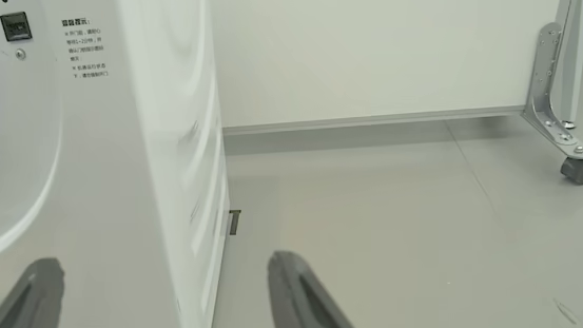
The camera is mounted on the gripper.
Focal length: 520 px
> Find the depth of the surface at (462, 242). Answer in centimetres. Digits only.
90.5
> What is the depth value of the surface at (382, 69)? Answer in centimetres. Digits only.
110.3
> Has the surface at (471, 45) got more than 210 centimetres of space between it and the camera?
no
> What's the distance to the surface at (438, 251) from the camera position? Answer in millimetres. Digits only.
885
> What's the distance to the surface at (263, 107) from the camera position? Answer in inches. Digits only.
43.7
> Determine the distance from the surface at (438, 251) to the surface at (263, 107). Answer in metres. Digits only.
0.447
